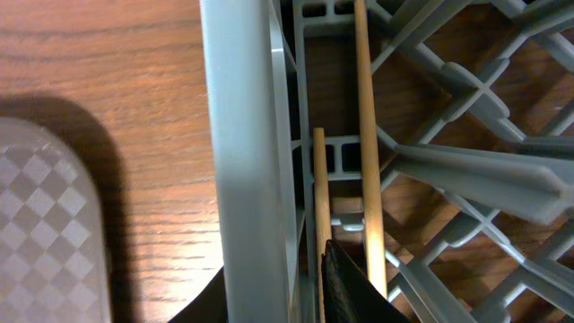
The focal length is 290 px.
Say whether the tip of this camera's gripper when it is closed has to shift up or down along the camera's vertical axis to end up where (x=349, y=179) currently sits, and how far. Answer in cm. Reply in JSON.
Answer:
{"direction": "up", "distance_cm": 2.6}

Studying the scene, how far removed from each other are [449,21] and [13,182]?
238mm

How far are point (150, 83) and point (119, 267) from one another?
0.331 ft

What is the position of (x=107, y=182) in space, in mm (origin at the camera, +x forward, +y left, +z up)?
(155, 95, -12)

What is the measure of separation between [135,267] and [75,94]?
0.10 m

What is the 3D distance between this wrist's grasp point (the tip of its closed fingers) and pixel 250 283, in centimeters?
4.5

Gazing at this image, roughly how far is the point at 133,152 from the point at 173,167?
0.91 inches

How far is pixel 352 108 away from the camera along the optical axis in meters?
0.14

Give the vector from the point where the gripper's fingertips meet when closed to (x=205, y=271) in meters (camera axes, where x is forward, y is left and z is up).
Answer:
(0.061, 0.042, -0.025)

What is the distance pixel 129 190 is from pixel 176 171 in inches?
1.10

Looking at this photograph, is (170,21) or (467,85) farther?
(170,21)

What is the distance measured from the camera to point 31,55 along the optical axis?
15.3 centimetres

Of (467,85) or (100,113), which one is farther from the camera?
(100,113)

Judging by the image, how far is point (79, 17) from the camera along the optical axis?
5.89 inches

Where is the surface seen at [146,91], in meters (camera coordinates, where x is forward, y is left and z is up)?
(0.150, 0.071, 0.035)

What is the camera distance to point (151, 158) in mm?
153

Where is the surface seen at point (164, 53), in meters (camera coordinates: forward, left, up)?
(0.148, 0.061, 0.055)

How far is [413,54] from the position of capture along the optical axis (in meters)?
0.13

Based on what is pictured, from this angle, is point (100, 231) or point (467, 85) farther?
point (100, 231)

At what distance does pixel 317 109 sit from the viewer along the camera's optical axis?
0.14m

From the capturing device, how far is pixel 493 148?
138 millimetres

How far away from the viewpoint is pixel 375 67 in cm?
13.2

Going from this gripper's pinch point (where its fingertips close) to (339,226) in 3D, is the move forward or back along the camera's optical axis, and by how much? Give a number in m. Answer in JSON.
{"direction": "forward", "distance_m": 0.044}

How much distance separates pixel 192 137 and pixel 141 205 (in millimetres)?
46

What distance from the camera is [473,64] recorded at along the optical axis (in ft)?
0.45
